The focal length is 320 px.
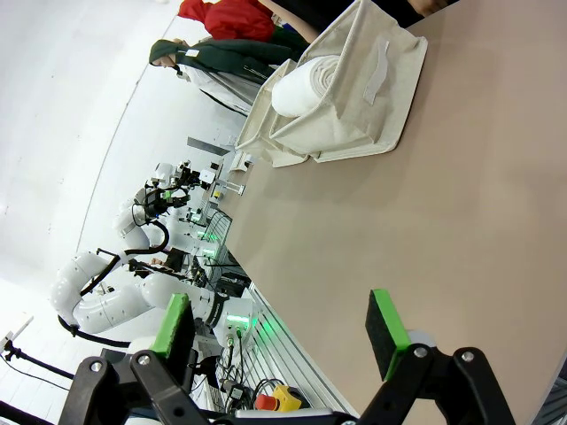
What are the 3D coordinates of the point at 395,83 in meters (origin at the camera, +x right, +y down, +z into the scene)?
(0.169, -0.206, 0.437)

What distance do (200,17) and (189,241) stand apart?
70.19 inches

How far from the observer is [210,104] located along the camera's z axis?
4502mm

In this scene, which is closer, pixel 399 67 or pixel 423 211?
pixel 423 211

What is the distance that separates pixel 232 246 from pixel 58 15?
17.783ft

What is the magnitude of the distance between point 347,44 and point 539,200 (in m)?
0.31

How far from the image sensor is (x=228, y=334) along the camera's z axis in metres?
1.05

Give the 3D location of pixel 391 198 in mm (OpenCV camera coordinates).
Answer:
(141, -27, 408)

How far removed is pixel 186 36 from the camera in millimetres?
4525

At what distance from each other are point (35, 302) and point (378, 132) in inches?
196.12

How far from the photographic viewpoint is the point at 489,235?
0.25 meters

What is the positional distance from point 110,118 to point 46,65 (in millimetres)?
1516

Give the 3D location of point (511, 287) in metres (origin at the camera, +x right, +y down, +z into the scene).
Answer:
(0.187, 0.056, 0.213)

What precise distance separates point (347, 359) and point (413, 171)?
251mm

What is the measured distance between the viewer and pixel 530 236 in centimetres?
21.0

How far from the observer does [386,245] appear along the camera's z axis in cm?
38.6

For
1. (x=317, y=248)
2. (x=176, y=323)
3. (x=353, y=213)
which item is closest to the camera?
(x=176, y=323)

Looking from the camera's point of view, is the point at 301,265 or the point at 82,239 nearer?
the point at 301,265

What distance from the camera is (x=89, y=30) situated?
3708 millimetres

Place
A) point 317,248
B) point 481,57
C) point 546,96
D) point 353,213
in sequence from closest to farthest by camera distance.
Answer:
point 546,96 → point 481,57 → point 353,213 → point 317,248

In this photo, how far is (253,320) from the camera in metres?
1.07

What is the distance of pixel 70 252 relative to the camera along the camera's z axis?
12.791 feet

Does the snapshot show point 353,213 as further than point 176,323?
Yes
